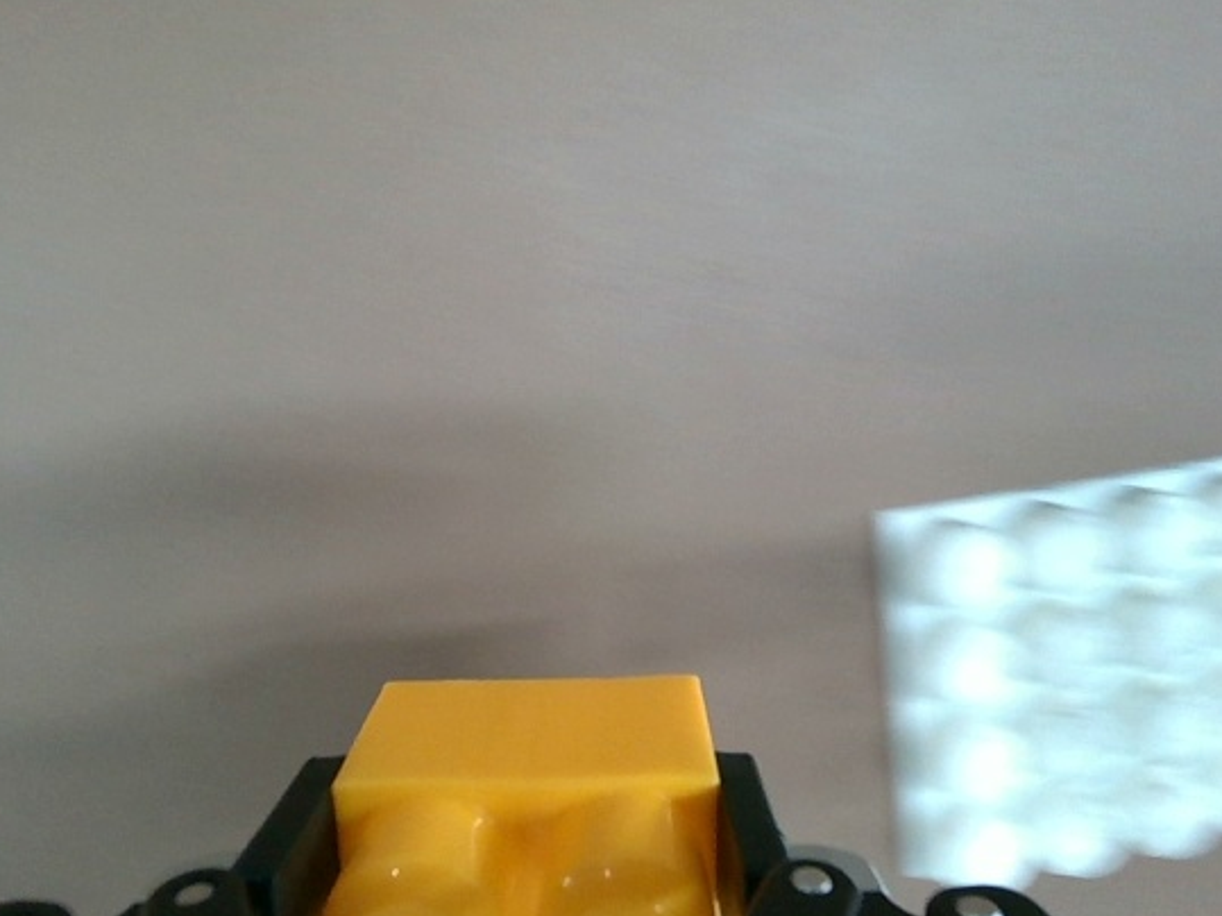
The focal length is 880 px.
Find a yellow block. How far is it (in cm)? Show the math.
Location: (538, 815)
Edges: (341, 835), (715, 835)
Apparent size = 715 - 341 = 374 px
True size: about 6.0 cm
Distance from the camera = focal length * true size / apparent size = 880 * 6.0 / 374 = 14.1 cm
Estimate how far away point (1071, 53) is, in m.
0.263
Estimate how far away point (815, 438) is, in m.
0.272
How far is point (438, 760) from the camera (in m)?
0.145
